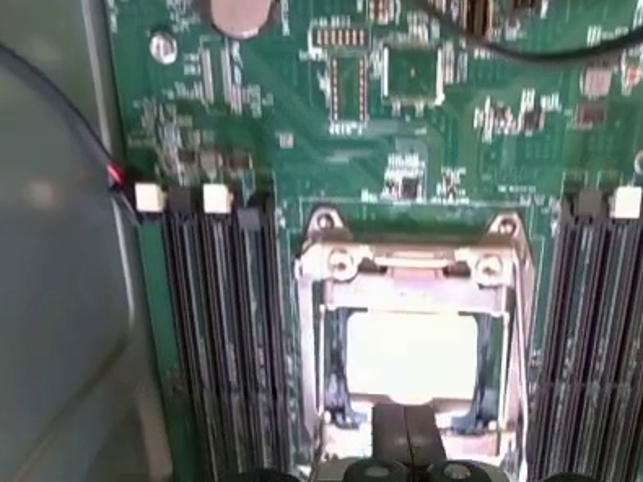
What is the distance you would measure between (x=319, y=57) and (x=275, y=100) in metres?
0.018

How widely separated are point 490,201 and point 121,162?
116 millimetres

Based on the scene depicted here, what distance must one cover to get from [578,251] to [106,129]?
148 millimetres

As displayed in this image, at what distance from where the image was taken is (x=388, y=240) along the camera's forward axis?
0.202 metres

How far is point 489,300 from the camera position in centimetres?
19.9

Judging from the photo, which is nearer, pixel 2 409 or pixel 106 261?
pixel 2 409

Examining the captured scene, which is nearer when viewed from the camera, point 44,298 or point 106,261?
point 44,298

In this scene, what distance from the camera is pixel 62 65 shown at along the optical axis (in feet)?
0.567

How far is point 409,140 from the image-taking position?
0.190 m

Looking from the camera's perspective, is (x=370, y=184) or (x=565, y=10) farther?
(x=370, y=184)

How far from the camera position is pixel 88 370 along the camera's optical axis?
0.629 feet

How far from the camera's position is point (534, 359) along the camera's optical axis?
20.9 centimetres

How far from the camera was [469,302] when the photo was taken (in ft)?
0.656

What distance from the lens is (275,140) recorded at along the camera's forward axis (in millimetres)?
197

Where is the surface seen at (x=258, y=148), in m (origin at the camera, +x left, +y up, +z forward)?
(0.019, 0.028, 0.199)

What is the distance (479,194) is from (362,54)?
5.5 centimetres

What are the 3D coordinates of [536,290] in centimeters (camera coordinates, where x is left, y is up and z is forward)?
(-6.8, -1.6, 20.1)
